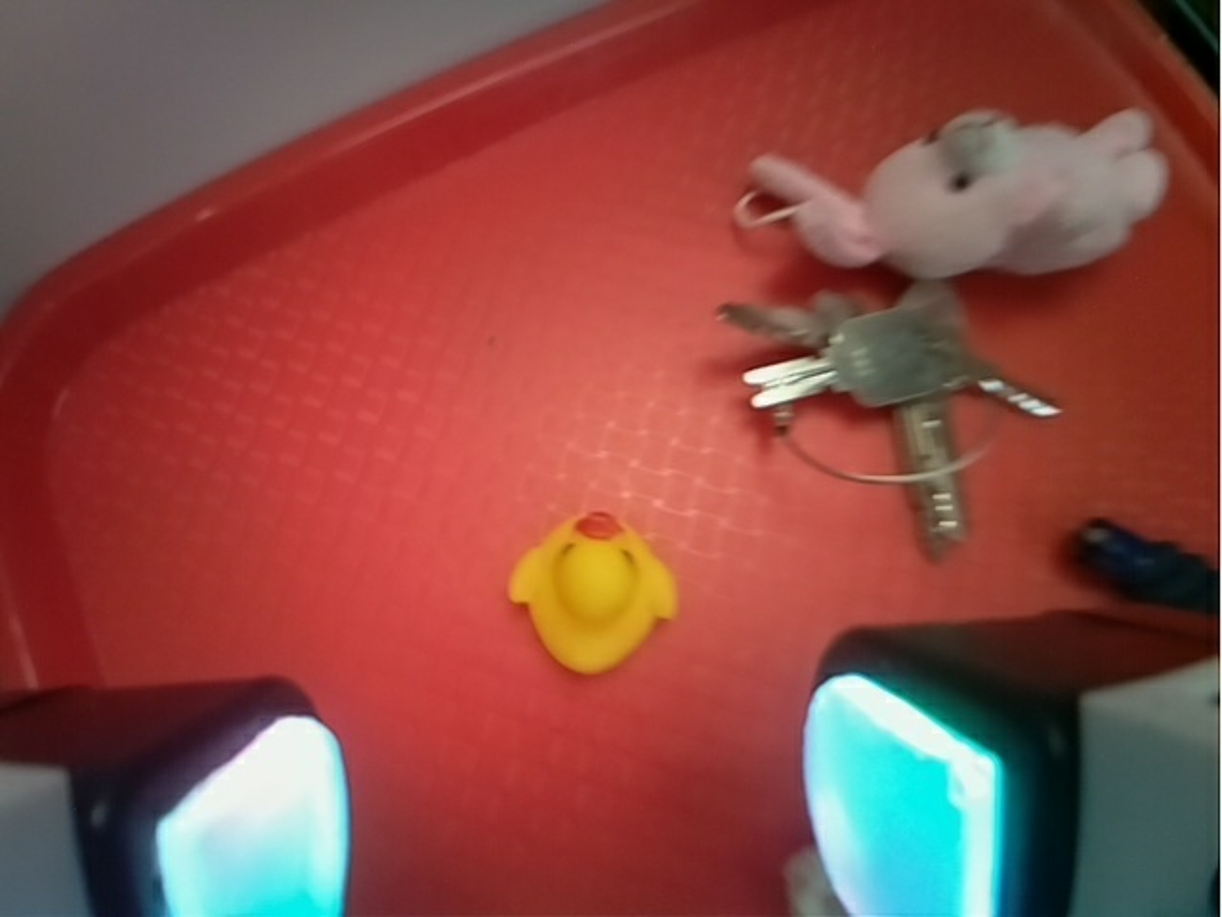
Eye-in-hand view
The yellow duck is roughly three centimetres across.
